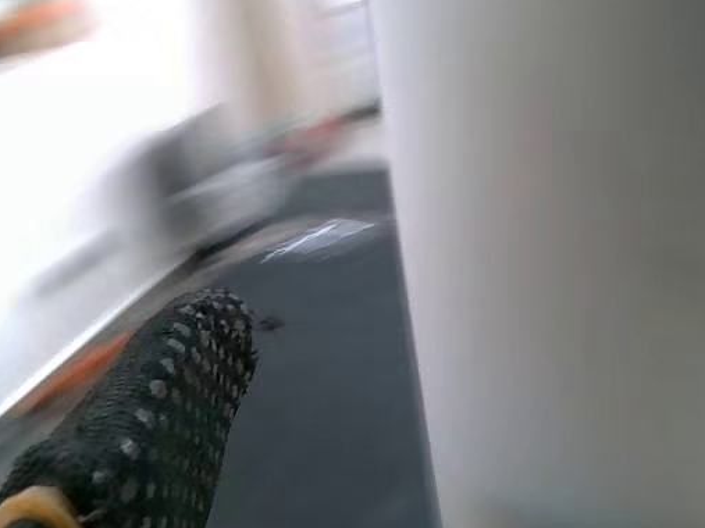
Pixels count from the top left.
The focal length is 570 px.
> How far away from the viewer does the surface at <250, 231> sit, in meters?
approximately 0.702 m
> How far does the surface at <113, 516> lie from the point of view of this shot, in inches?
approximately 2.3 in
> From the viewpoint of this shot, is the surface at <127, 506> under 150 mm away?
yes
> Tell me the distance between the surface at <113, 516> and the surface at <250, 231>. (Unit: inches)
approximately 25.7 in
